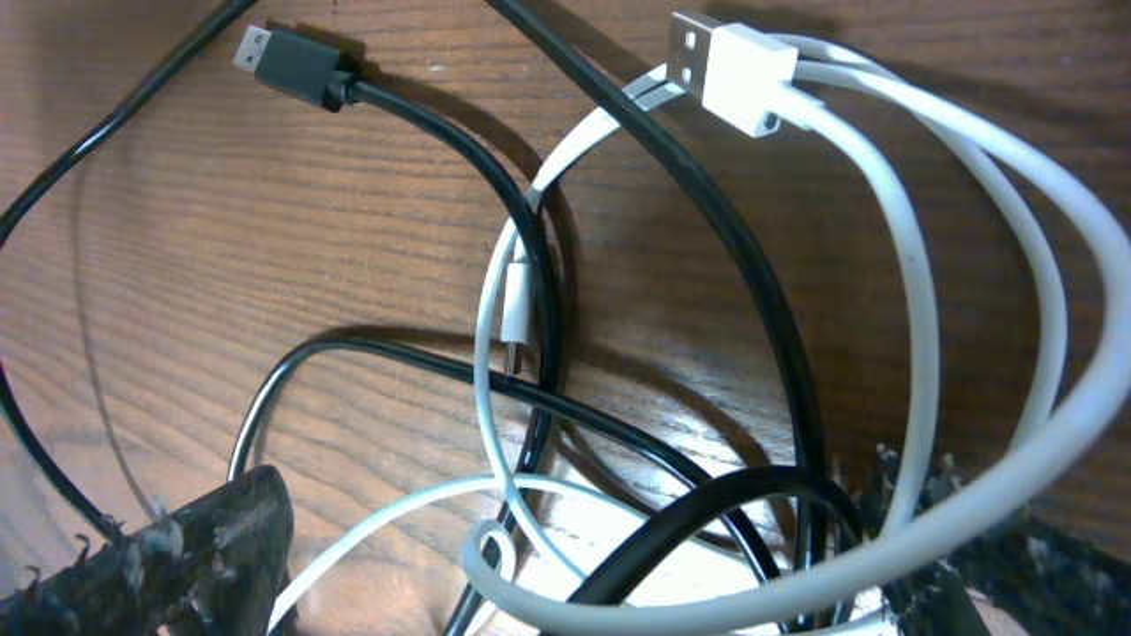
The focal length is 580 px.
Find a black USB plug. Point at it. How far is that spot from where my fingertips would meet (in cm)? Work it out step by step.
Where the fingertips would meet: at (558, 525), depth ~ 9.5 cm
Black USB plug: at (296, 64), depth ~ 14.1 cm
Ahead = object depth - fingertip depth = 14.1 - 9.5 = 4.6 cm
Right of the fingertips ~ -6.5 cm
Down from the fingertips ~ -9.7 cm
Straight-line distance = sqrt(ahead**2 + right**2 + down**2) = sqrt(4.6**2 + (-6.5)**2 + (-9.7)**2) = 12.5 cm
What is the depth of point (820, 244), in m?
0.101
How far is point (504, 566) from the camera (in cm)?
13.6
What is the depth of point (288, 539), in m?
0.096
